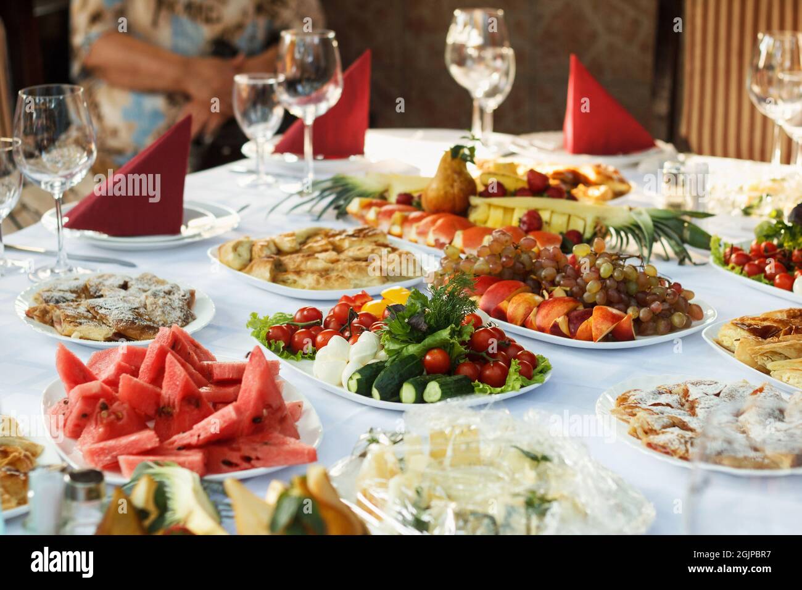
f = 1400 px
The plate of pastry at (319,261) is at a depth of 70.0 inches.
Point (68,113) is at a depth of 68.1 inches.
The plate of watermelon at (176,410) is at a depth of 50.9 inches.
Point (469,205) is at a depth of 81.3 inches.
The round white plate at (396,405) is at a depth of 54.3 inches.
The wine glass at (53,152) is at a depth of 67.6 inches.
